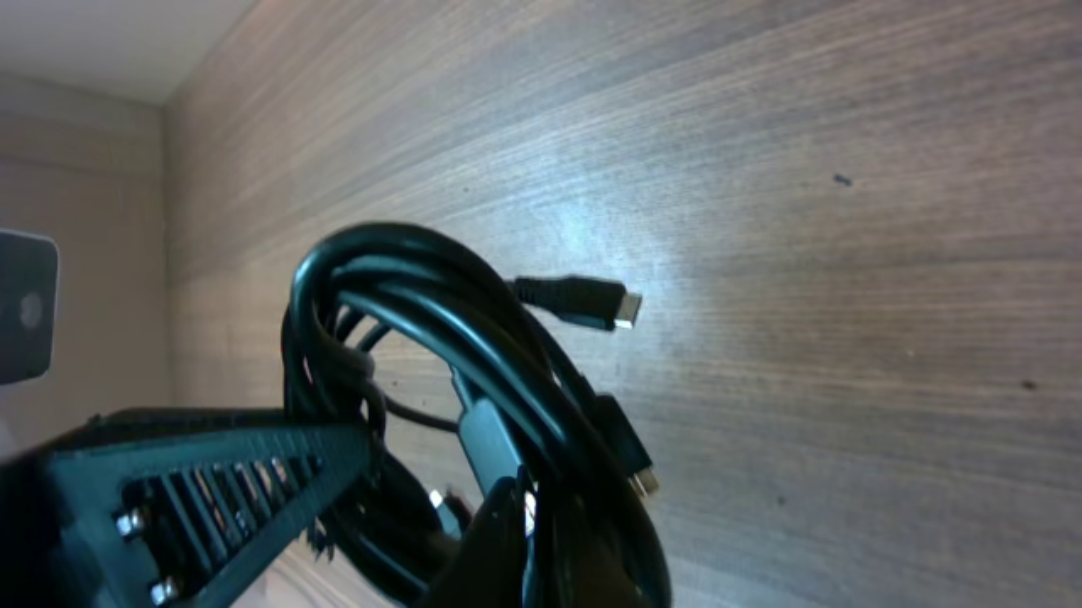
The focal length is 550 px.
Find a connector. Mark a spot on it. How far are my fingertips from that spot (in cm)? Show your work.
Where the fingertips would meet: pixel (534, 504), depth ≈ 9.5 cm
Connector: pixel (592, 303), depth ≈ 16.6 cm
Forward = object depth - fingertip depth = 16.6 - 9.5 = 7.1 cm
Right of the fingertips ≈ 1.7 cm
Down from the fingertips ≈ -3.5 cm
Distance = sqrt(forward^2 + right^2 + down^2) = sqrt(7.1^2 + 1.7^2 + (-3.5)^2) = 8.1 cm
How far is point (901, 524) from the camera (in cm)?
19.8
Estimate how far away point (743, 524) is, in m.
0.238
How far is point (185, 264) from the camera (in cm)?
76.5
